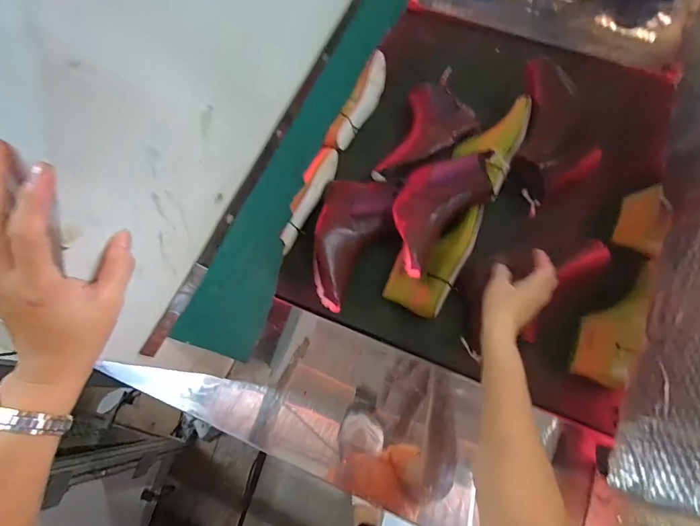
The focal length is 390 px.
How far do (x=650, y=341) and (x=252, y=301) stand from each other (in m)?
0.56

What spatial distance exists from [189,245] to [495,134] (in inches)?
24.62

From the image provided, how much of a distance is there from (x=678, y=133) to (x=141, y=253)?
84.5 cm

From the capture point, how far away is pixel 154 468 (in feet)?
3.33

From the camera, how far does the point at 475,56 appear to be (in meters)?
0.93

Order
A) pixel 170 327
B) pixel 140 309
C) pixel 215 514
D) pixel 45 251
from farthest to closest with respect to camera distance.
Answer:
pixel 215 514 → pixel 170 327 → pixel 140 309 → pixel 45 251

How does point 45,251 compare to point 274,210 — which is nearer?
point 45,251

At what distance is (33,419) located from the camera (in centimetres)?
26.5

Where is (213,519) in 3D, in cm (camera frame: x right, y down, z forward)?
(-39.2, 73.4, 111.0)

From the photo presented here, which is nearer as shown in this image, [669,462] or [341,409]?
[669,462]

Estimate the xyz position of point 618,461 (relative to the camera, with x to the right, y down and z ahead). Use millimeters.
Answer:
(350, 258, 505)

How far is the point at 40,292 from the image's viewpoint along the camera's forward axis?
252mm

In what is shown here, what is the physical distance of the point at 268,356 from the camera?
0.70 m

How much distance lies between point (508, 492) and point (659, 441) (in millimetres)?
225

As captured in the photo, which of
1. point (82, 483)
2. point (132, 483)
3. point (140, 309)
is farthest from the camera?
point (132, 483)

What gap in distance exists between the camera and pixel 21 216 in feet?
0.76

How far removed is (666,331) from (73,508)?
1050mm

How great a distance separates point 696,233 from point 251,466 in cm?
122.4

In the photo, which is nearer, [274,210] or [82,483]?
[274,210]

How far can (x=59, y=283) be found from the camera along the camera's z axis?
0.854 feet

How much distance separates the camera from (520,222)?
31.64 inches

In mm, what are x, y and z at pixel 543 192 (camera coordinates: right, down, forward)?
(387, -142, 777)

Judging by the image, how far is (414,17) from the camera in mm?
967
